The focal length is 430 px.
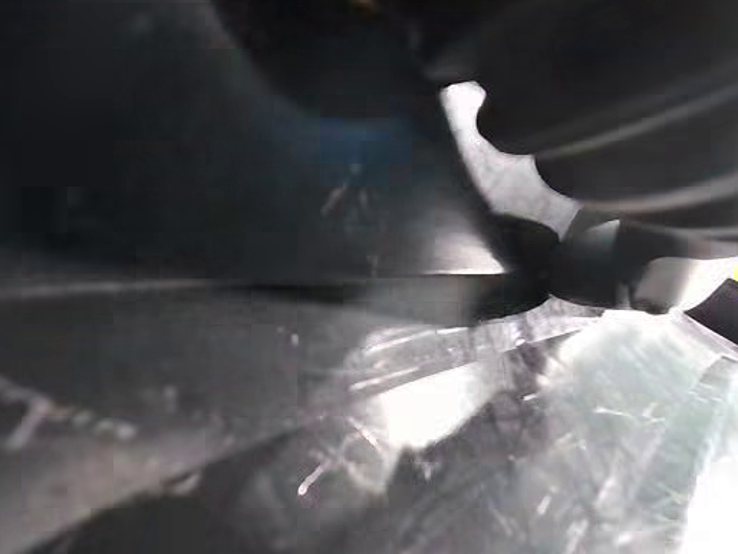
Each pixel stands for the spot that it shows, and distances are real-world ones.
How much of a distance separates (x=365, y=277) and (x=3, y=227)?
0.047 metres

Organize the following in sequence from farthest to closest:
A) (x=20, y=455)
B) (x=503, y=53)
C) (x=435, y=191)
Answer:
(x=435, y=191)
(x=503, y=53)
(x=20, y=455)

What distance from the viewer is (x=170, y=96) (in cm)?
5.8

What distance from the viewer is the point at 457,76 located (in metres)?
0.073

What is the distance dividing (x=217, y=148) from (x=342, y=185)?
0.067 ft

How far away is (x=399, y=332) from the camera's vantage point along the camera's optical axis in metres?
0.080

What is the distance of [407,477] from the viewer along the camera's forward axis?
0.066m

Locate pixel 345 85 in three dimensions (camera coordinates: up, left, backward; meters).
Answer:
(0.030, 0.003, -0.073)

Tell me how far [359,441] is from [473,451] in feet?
0.085

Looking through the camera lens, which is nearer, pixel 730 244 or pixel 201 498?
pixel 201 498

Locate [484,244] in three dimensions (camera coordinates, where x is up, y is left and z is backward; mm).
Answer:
(7, -25, -93)

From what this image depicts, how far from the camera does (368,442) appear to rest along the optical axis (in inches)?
2.58

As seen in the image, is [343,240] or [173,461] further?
[343,240]

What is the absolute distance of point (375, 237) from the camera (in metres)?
0.079

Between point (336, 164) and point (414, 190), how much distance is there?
1.7 centimetres

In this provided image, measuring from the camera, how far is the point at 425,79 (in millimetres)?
80

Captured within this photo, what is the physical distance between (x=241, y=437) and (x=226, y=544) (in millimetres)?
12

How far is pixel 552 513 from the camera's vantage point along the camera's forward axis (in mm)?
82

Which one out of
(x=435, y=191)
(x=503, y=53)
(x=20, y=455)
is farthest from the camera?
(x=435, y=191)

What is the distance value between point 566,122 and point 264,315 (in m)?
0.051

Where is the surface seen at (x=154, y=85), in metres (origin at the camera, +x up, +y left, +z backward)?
(0.023, 0.026, -0.057)

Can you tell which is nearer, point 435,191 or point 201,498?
point 201,498

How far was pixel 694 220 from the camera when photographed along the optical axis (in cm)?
6.5
